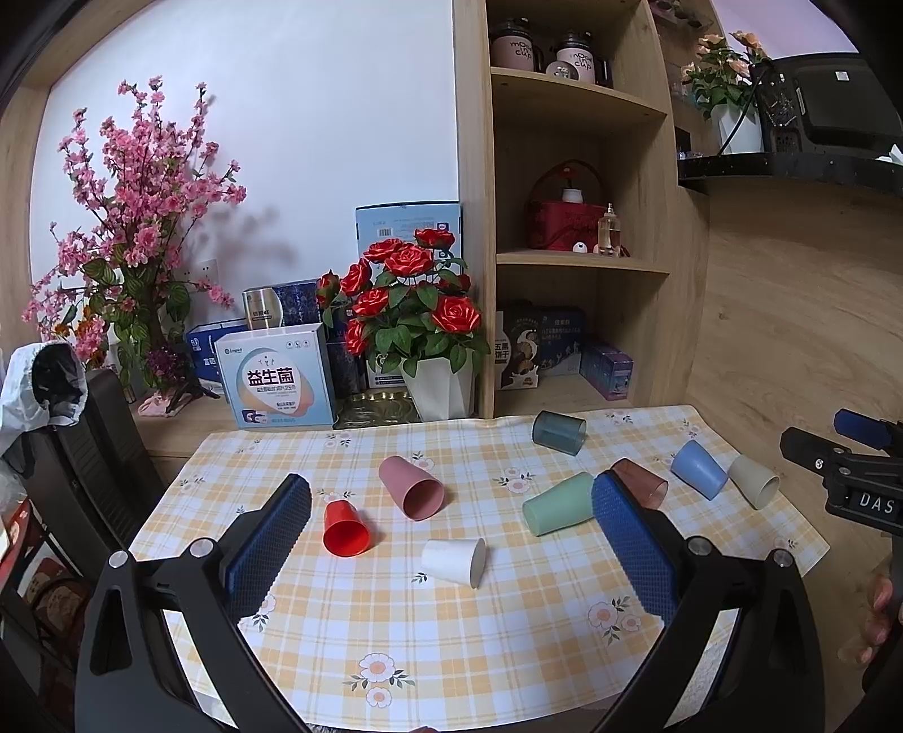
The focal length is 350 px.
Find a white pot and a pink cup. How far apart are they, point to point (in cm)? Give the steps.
White pot: pixel (443, 395), depth ~ 72.3 cm
Pink cup: pixel (428, 497), depth ~ 52.3 cm
Gap in the image plane ~ 15.1 cm
Depth gap = 72.3 - 52.3 = 20.0 cm
Total distance = sqrt(gap in the image plane**2 + depth gap**2) = sqrt(15.1**2 + 20.0**2) = 25.1 cm
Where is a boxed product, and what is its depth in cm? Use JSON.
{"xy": [277, 380], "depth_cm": 75.4}
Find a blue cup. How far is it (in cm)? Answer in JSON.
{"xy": [694, 467], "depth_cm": 48.8}
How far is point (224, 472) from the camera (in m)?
0.58
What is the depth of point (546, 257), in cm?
61.5
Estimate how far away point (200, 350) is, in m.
0.90
